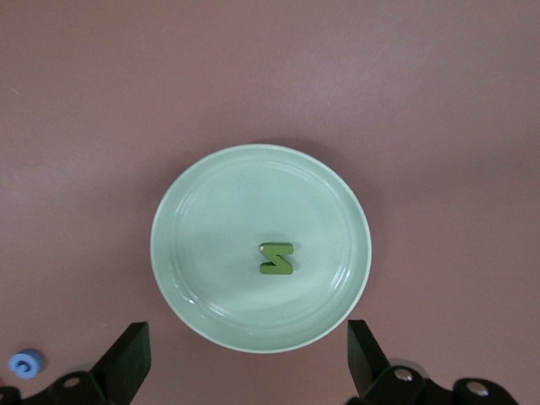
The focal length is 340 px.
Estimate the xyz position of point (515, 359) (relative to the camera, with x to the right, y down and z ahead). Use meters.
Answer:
(0.249, 0.159, 0.335)

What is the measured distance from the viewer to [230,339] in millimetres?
325

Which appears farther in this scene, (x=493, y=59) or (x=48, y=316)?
(x=48, y=316)

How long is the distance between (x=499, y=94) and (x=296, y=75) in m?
0.17

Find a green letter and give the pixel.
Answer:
(276, 258)

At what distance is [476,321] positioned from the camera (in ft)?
1.08

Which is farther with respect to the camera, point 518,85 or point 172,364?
point 172,364

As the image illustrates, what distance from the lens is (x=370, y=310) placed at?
33.3 cm

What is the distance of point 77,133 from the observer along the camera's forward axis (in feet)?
1.02

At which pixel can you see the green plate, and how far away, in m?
(209, 212), 0.314 m

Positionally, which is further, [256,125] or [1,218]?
[1,218]

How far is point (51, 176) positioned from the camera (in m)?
0.32

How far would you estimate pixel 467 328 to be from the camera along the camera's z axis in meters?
0.33

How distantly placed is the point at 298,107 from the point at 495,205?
20.0cm

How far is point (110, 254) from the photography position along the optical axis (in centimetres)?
33.6

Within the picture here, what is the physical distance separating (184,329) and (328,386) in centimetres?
16.5

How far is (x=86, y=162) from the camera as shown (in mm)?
316

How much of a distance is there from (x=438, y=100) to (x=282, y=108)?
0.13 m

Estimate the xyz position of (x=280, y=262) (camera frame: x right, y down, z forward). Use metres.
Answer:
(0.010, 0.056, 0.316)
